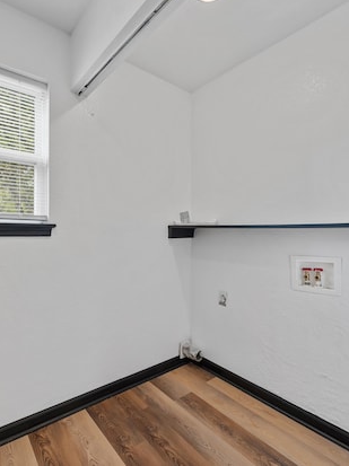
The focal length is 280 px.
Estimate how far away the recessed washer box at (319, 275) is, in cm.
170.4
